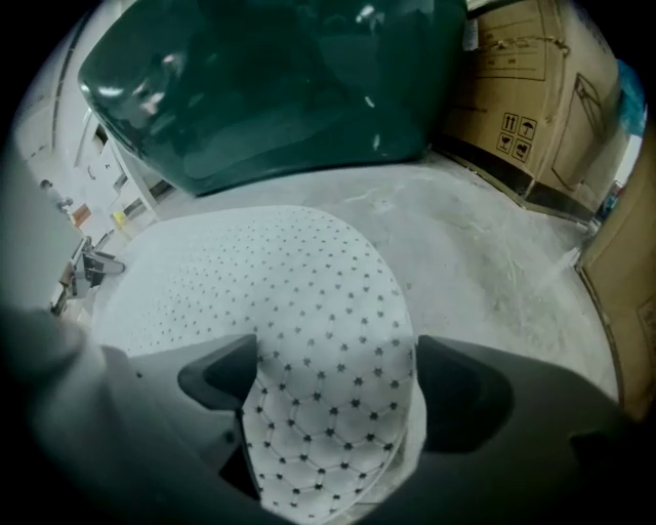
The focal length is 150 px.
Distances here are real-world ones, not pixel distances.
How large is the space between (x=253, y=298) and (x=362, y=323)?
96 mm

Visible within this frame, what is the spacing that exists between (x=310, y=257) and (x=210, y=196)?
419mm

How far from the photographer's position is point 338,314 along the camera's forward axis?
0.114m

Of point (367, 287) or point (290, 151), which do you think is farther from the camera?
point (290, 151)

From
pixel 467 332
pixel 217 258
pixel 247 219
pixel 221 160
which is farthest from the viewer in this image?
pixel 221 160

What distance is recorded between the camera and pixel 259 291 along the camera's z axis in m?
0.132

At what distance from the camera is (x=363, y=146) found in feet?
0.931

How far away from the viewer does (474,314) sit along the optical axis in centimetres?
10.1

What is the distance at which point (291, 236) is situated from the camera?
0.179m

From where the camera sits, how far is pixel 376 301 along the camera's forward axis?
0.118 metres

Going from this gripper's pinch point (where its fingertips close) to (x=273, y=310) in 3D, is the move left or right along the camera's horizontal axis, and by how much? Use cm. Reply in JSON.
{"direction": "left", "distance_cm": 4.3}

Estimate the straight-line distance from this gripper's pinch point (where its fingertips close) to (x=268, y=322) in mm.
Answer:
46

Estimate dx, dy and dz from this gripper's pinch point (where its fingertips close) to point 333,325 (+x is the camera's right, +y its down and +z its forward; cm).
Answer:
(0.7, -0.6, 0.2)

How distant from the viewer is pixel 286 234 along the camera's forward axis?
18.3cm

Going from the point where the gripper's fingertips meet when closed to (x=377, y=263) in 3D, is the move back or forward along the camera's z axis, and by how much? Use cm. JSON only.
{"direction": "forward", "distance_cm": 3.6}

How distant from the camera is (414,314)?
0.363 feet

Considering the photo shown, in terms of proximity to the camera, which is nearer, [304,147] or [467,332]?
[467,332]

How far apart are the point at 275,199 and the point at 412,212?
0.754ft

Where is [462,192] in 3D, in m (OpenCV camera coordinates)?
(0.249, -0.134, 0.232)

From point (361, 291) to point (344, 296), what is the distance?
0.014 m

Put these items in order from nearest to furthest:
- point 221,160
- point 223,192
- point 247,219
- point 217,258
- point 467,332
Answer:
1. point 467,332
2. point 217,258
3. point 247,219
4. point 221,160
5. point 223,192

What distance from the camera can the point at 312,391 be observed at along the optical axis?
0.082 m

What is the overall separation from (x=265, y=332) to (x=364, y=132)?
370 millimetres

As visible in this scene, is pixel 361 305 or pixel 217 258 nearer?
pixel 361 305

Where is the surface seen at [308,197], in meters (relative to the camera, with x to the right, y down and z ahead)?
(-0.043, -0.110, 0.250)

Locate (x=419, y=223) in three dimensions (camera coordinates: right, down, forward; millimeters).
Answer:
(110, -50, 180)

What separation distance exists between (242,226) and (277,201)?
0.078 meters
